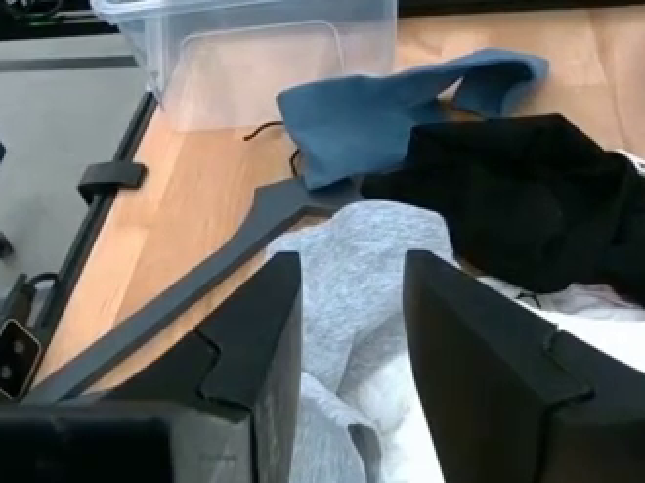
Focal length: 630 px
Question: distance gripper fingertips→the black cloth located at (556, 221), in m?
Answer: 0.319

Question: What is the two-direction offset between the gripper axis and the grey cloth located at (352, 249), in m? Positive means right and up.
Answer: (0.023, -0.098)

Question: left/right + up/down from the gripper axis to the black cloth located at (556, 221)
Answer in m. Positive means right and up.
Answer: (0.154, -0.111)

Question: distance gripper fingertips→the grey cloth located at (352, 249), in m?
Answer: 0.220

